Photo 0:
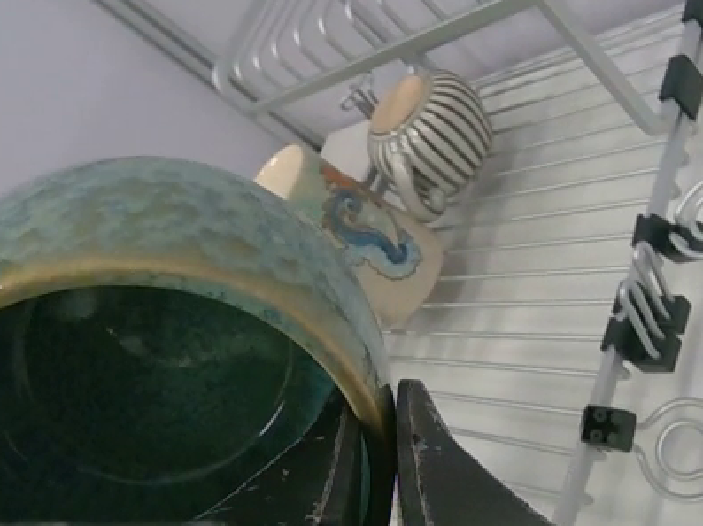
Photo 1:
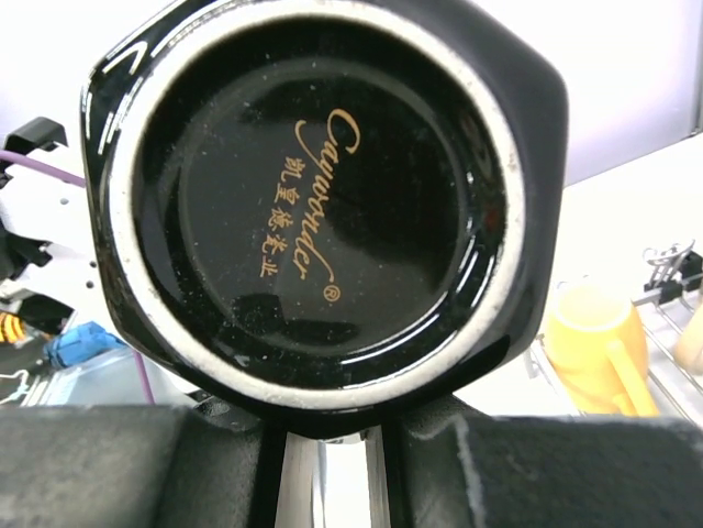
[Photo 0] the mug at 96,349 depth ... 0.17 m.
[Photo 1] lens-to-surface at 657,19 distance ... 0.60 m.
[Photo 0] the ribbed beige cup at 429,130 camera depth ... 0.54 m.
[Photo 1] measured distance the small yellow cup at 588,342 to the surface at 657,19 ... 0.55 m.
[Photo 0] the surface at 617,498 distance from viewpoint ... 0.38 m.
